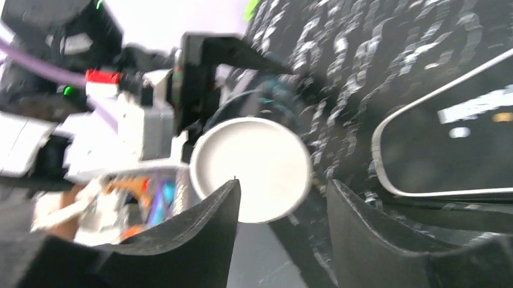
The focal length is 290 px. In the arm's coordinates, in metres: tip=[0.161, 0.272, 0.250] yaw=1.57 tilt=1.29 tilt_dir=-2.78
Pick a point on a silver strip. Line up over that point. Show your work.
Silver strip: pixel (479, 70)
Spot straight below the gripper: (462, 205)
Error right in the picture ≈ 0.039 m
Error up in the picture ≈ 0.129 m
Picture right, in the arm's axes = (cos(yaw), sin(yaw)) = (cos(1.57), sin(1.57)) = (0.001, 1.000)
Picture up, in the arm's axes = (-sin(yaw), cos(yaw)) = (-1.000, 0.001)
Move = error right × picture right + error up × picture up = 0.039 × (0.001, 1.000) + 0.129 × (-1.000, 0.001) = (-0.129, 0.039) m
Goal = tip + move = (0.161, 0.272) + (-0.129, 0.039) = (0.032, 0.311) m
Length of the move = √((-0.129)² + 0.039²) = 0.135 m
Already lined up (within 0.02 m)? 0.135 ≥ 0.02, so no
